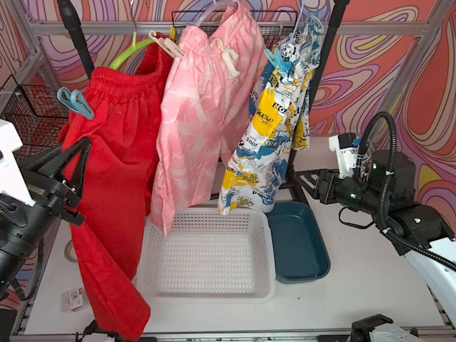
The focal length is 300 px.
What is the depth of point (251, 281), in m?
0.858
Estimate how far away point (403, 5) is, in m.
0.892
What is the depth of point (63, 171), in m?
0.353
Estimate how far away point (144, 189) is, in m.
0.692
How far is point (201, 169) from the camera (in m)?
0.827
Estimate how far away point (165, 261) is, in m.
0.896
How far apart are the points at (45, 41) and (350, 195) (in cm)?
97.6
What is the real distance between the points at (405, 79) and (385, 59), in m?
0.104
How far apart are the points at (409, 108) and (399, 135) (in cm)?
9.8
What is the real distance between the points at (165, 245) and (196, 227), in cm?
10.8
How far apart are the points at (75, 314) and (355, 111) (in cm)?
117.2
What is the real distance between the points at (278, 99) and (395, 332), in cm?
52.5
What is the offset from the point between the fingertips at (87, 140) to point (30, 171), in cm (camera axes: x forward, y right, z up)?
-5.3, -4.2, -4.0
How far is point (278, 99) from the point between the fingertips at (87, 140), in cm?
35.2
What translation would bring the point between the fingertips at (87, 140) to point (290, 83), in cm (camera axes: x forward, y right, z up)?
21.2, 32.3, 13.3
